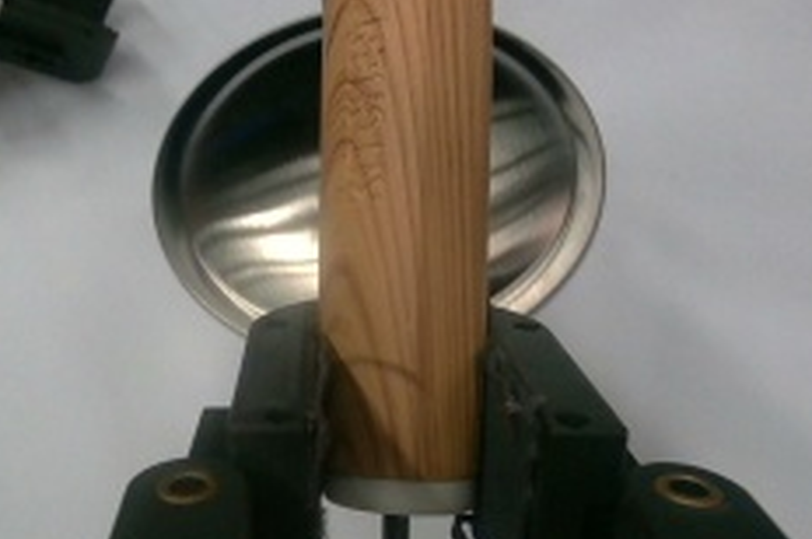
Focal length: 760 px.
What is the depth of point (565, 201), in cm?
23.5
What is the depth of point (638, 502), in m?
0.07
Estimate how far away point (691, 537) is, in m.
0.07
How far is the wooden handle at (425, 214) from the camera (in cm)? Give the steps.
Real size: about 2.1 cm
Edge pixels: (323, 212), (484, 216)
Size in pixels = sqrt((484 - 323)^2 + (216 - 212)^2) = 161 px
Distance from the camera = focal length * real size / size in pixels = 760 * 2.1 / 161 = 9.9 cm
